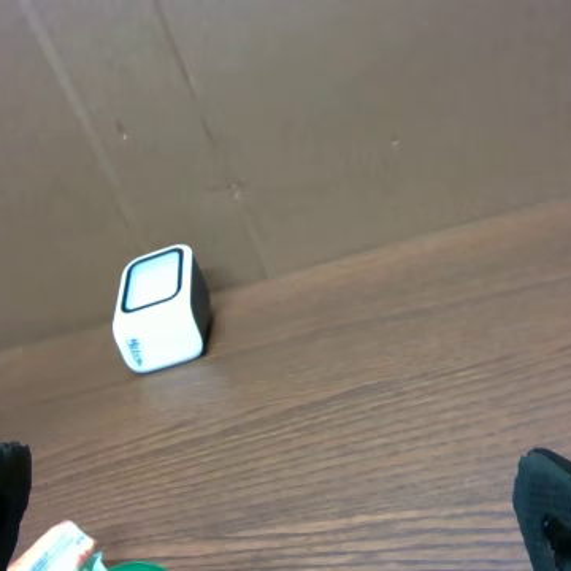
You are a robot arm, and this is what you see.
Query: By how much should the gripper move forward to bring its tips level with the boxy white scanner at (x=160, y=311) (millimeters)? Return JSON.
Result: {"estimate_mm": 392}
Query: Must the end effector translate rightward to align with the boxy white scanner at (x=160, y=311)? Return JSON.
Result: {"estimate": false}
